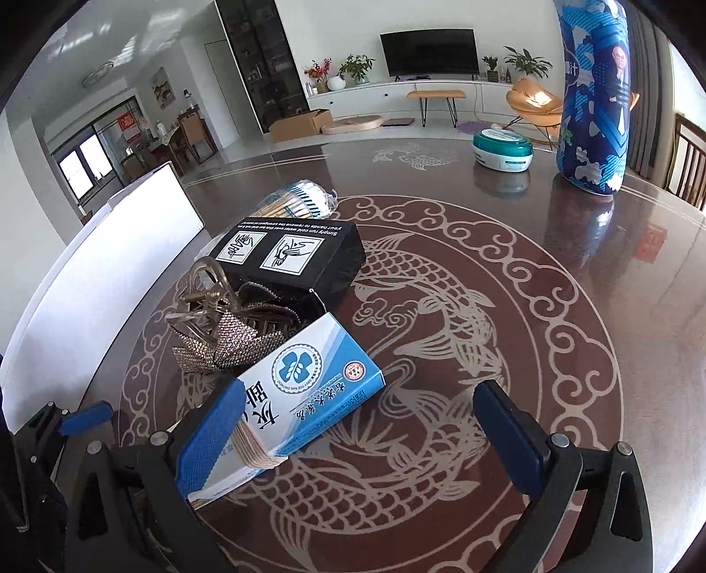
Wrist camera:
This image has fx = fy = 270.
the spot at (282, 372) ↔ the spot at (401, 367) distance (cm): 6
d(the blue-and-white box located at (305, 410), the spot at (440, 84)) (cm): 274
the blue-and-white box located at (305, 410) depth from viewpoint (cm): 10
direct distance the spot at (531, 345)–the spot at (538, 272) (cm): 6
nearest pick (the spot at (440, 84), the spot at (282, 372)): spot at (282, 372)
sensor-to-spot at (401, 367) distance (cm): 13
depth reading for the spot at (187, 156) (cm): 332
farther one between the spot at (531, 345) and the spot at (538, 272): spot at (538, 272)
